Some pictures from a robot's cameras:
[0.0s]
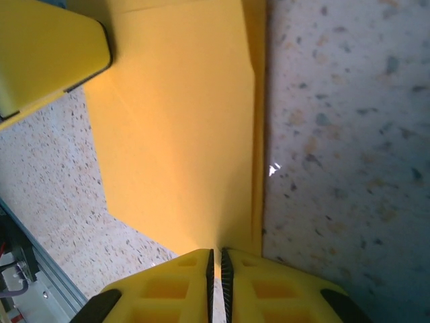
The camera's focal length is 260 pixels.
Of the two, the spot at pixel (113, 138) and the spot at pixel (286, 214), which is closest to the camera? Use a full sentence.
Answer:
Checking the spot at pixel (113, 138) against the spot at pixel (286, 214), the one with less depth is the spot at pixel (286, 214).
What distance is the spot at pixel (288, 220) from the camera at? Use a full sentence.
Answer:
Relative to the camera, the spot at pixel (288, 220) sits at a depth of 0.072 m.
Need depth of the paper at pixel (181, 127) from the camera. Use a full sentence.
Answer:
From the look of it, the paper at pixel (181, 127) is 0.085 m from the camera.
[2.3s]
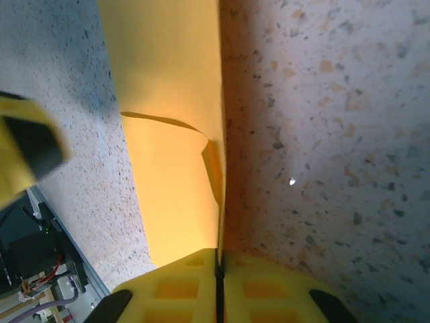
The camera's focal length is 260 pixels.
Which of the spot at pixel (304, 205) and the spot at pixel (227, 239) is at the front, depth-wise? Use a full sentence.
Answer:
From the camera's viewpoint, the closer of the spot at pixel (304, 205) and the spot at pixel (227, 239) is the spot at pixel (304, 205).
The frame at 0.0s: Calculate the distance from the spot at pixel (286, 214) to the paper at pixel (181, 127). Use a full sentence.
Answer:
Taking depth into account, the spot at pixel (286, 214) and the paper at pixel (181, 127) are 0.042 m apart.
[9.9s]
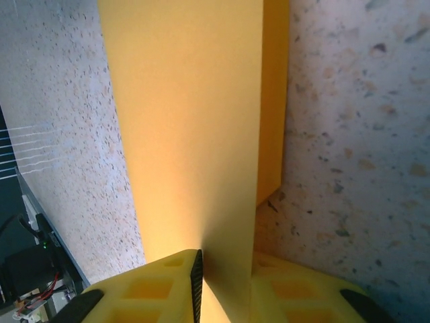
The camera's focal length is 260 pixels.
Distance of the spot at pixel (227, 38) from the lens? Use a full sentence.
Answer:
The camera depth at the spot at pixel (227, 38) is 0.064 m.
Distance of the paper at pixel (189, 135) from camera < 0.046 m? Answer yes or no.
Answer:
No
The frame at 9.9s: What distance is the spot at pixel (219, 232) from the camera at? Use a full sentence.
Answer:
The spot at pixel (219, 232) lies at roughly 0.085 m from the camera.
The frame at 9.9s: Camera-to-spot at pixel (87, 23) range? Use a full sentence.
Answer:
The image puts the spot at pixel (87, 23) at a depth of 0.141 m.
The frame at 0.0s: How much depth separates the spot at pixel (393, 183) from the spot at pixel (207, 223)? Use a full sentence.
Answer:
Depth-wise, the spot at pixel (207, 223) exceeds the spot at pixel (393, 183) by 0.039 m.
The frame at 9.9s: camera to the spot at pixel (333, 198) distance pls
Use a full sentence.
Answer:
From the look of it, the spot at pixel (333, 198) is 0.065 m from the camera.
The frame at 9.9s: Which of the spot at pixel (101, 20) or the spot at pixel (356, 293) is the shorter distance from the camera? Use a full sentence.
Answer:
Checking the spot at pixel (101, 20) against the spot at pixel (356, 293), the one with less depth is the spot at pixel (356, 293).
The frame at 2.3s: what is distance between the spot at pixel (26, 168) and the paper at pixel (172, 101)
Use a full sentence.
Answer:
The distance separating the spot at pixel (26, 168) and the paper at pixel (172, 101) is roughly 0.064 m.
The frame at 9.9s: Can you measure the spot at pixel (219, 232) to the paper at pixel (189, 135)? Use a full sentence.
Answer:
The paper at pixel (189, 135) lies at a distance from the spot at pixel (219, 232) of about 0.033 m.
